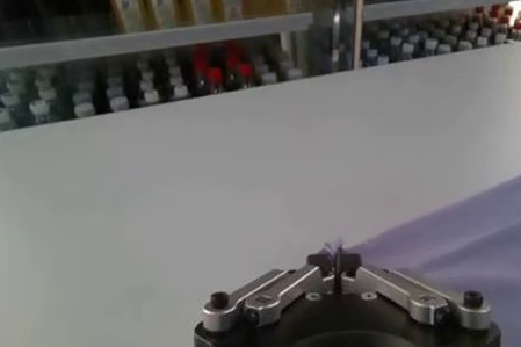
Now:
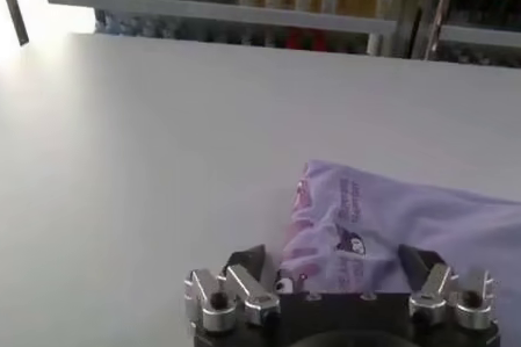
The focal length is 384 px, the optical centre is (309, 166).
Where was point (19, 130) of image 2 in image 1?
out of view
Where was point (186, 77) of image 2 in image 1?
[97, 189]
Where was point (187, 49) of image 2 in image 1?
[83, 135]
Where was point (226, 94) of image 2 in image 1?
[169, 204]
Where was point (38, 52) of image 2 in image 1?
out of view
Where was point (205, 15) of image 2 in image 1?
[87, 54]
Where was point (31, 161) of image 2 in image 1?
out of view
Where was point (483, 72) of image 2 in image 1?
[453, 65]
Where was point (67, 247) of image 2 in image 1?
out of view
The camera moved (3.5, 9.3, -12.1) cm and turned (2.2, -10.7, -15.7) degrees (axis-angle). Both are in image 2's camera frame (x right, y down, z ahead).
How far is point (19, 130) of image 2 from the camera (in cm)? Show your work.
Same point in image 1: out of view, so can't triangulate
Depth by eye ~ 31.5 cm
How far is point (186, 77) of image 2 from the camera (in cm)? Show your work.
Same point in image 1: (97, 189)
Lens distortion: small
Corrected for the turn = (97, 189) rotated by (-2.2, 10.7, 15.7) degrees = (182, 157)
Shift in y = 157 - 77 = 80 px
Pixels from centre = 157 - 166 = -9 px
Depth = (focal length * move down - pixels from centre * move ahead) / shift = (384 * 9.3 - (-9) * (-12.1)) / 80 = (3571.2 - 108.9) / 80 = 3462.3 / 80 = 43.3 cm
